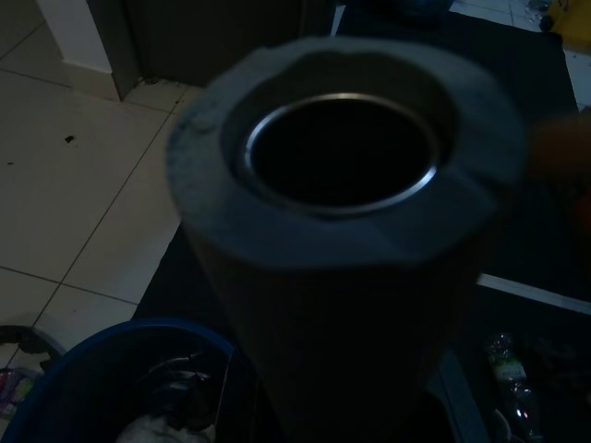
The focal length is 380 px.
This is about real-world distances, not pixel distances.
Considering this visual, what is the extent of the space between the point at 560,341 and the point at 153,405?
2.838 ft

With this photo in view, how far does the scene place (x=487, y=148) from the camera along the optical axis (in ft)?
0.14

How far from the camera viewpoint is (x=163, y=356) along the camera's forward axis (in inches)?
23.26

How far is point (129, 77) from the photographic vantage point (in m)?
1.08

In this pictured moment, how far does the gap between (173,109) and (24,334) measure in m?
0.68

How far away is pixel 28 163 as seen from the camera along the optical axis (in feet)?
3.08

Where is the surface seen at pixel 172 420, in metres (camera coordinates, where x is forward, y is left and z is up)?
(0.620, 0.204, -0.327)

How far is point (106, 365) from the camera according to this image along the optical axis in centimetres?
51.1

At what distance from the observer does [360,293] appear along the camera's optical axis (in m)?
0.04

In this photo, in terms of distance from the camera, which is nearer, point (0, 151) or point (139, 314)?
point (139, 314)

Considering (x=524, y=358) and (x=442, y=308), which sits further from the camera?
(x=524, y=358)

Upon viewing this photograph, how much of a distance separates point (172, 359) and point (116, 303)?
0.26 m

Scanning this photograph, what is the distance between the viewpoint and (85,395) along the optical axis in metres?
0.51

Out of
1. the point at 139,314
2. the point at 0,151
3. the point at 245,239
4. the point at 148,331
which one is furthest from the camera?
the point at 0,151

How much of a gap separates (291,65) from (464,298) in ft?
0.12

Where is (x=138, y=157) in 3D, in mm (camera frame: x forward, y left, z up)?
(985, 415, 172)

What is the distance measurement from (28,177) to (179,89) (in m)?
0.48

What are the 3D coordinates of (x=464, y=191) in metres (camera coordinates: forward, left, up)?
(0.041, -0.019, 0.003)

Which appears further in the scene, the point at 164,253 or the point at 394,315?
the point at 164,253

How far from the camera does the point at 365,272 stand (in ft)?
0.12

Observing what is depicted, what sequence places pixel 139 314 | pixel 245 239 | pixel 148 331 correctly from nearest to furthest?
1. pixel 245 239
2. pixel 148 331
3. pixel 139 314

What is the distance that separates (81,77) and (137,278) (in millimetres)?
625

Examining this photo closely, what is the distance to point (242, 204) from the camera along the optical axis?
4.1 centimetres
